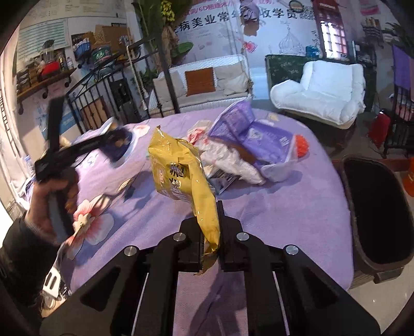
Does the purple bag at x=254, y=135 or the yellow snack bag at x=180, y=178 sit farther from the camera? Answer: the purple bag
What's the distance from my viewpoint to the surface at x=268, y=196? I need it in cm. No need to be exact. Answer: The camera is 22 centimeters from the surface at x=268, y=196.
Could you figure out which of the surface at x=316, y=274 and the surface at x=233, y=185 is farther away? Answer: The surface at x=233, y=185 is further.
In three-dimensional space, how far apart are the yellow snack bag at x=180, y=178 and the purple bag at x=254, y=135? I need it in cm. No need to be exact. Answer: Somewhere around 16 centimeters.
Estimate the distance from the camera to the surface at x=154, y=221. I need it in cm. No need to be exact. Answer: Approximately 22 centimeters.
At what distance from the camera does the surface at x=222, y=74 appear? I need it in cm. No need to be exact. Answer: The surface at x=222, y=74 sits about 165 centimeters away.
depth of the surface at x=95, y=63
I need it in cm. No need to be exact. Answer: It's about 120 centimeters away.
How far into the scene is the surface at x=93, y=213, counting from the camera? I need it in cm. No need to be exact. Answer: About 26 centimeters.
